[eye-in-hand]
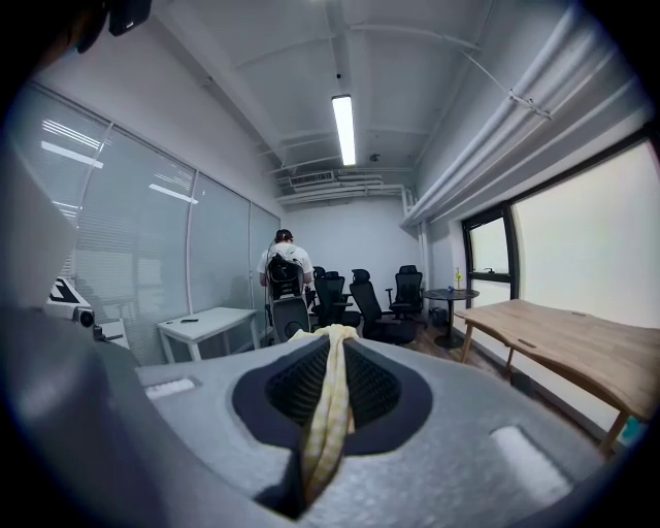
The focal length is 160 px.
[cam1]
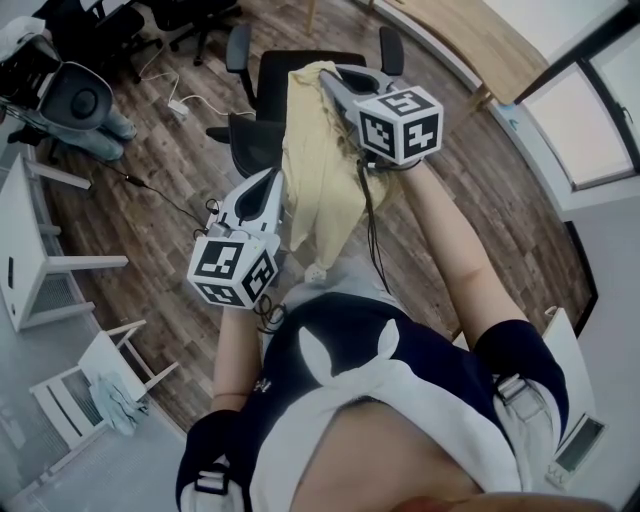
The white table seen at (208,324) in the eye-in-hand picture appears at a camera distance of 1.14 m.
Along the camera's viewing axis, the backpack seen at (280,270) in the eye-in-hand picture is 1.43 m out.
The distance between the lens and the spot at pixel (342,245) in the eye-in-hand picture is 3.62 m.
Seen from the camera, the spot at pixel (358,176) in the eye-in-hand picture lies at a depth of 3.16 m.
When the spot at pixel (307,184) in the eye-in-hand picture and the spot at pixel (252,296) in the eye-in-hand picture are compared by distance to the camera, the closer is the spot at pixel (252,296) in the eye-in-hand picture.
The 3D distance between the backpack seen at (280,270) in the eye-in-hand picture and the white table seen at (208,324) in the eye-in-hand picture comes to 0.85 m.
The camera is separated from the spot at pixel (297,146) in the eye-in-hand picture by 2.63 m.
